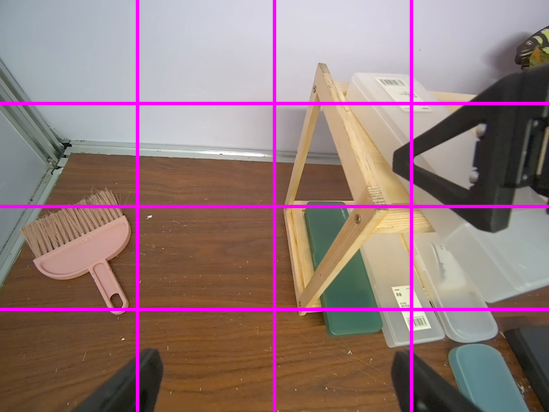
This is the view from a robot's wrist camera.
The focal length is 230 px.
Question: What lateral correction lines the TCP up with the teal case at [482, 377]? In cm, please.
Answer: The horizontal offset in the image from the tool tip to the teal case at [482, 377] is 27.6 centimeters to the right.

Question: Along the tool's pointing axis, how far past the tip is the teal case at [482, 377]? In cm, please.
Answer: The approach depth from the fingertips to the teal case at [482, 377] is about 12.3 centimeters.

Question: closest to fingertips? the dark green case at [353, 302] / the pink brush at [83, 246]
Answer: Of the dark green case at [353, 302] and the pink brush at [83, 246], the one closer to the gripper's fingertips is the dark green case.

